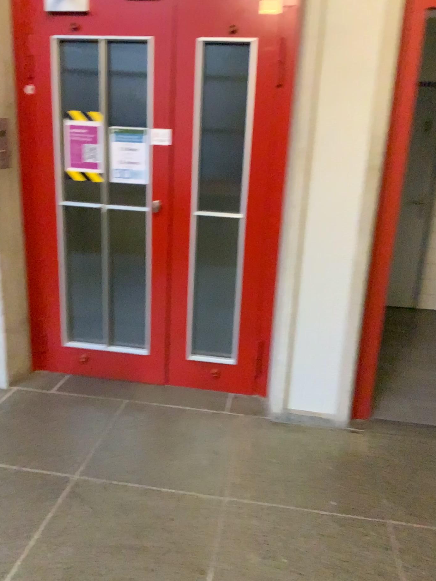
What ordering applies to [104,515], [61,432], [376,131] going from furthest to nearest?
1. [61,432]
2. [376,131]
3. [104,515]

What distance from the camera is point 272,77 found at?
8.25ft

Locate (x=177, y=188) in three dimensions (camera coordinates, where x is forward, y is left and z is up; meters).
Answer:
(2.76, 0.22, 0.56)

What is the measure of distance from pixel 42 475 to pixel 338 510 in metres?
1.28

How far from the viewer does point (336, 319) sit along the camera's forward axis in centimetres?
261

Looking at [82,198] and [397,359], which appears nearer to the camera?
[82,198]

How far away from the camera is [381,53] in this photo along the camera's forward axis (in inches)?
86.4

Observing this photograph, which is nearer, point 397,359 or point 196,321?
point 196,321

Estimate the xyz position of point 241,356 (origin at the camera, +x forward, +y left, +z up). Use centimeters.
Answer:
(297, -14, -39)

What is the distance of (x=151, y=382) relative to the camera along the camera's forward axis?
309cm

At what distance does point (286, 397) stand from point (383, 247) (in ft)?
3.10

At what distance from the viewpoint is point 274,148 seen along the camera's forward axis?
260 cm

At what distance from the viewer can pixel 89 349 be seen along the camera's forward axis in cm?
312

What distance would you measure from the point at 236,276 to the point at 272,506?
123 centimetres

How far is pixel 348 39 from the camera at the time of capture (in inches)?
88.4

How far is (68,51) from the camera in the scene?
8.69ft

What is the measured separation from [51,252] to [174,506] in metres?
1.66

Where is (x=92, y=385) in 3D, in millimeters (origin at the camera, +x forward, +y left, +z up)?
(3069, 764, -575)

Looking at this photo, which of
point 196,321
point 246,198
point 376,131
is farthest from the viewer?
point 196,321

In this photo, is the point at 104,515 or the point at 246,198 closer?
the point at 104,515

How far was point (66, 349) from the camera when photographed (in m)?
3.15

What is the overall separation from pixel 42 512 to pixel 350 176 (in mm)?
1983

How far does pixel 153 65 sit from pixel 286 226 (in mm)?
1091
